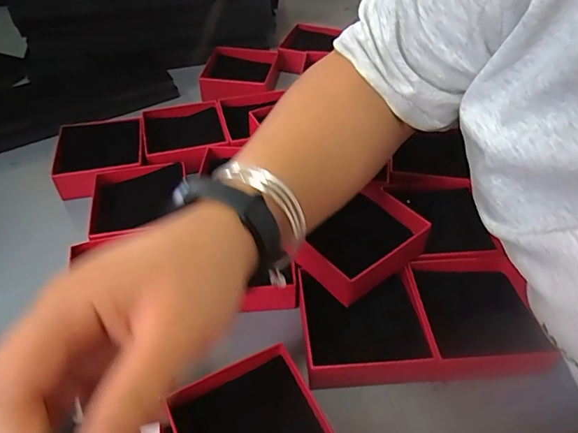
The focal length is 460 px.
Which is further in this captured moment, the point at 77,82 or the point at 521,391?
the point at 77,82

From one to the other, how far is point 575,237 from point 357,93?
15.3 cm

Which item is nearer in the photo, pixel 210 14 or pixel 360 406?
pixel 360 406

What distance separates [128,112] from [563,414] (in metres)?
0.547

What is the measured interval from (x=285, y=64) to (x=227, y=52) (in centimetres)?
8.3

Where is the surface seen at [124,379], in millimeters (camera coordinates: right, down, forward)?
(-53, 52, 147)

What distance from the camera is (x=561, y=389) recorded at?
1.077 feet

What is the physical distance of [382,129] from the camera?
0.329 m

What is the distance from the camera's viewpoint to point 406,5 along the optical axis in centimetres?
28.2

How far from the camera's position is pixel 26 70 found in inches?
24.74

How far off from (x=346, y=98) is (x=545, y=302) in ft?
0.561

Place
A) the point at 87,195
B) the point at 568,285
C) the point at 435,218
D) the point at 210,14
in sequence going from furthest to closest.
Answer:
1. the point at 435,218
2. the point at 210,14
3. the point at 87,195
4. the point at 568,285

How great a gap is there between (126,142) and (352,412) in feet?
1.210

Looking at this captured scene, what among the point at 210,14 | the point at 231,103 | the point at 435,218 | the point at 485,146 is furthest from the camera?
the point at 435,218

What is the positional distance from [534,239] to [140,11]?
53.9 centimetres

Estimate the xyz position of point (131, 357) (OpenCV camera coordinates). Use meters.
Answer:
(-0.052, 0.046, 0.151)

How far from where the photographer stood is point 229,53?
2.111 ft

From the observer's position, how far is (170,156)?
1.572 ft

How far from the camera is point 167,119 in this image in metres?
0.539

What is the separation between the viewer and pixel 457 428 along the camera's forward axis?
1.056ft

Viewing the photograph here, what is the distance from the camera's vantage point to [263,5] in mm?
650

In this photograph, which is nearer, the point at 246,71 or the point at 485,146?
the point at 485,146

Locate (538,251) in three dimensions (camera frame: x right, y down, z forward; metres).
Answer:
(0.143, 0.020, 0.271)
